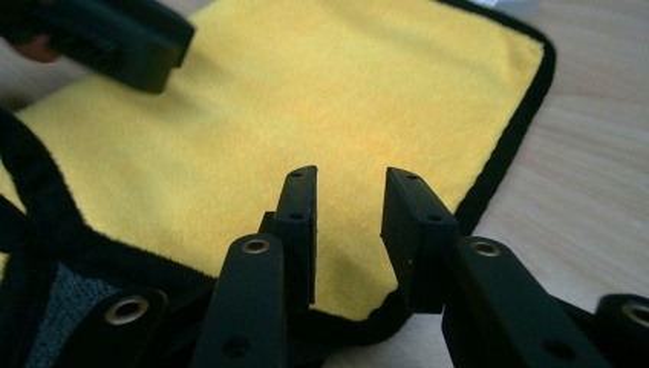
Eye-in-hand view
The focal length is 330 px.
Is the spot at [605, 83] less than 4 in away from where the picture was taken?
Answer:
no
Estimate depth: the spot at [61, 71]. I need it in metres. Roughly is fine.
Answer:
0.21 m
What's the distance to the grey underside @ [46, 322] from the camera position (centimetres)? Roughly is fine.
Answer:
10 cm
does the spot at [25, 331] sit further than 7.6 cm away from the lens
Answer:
yes
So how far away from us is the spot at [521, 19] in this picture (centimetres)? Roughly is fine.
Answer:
21 cm
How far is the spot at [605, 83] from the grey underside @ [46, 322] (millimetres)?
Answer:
287 mm
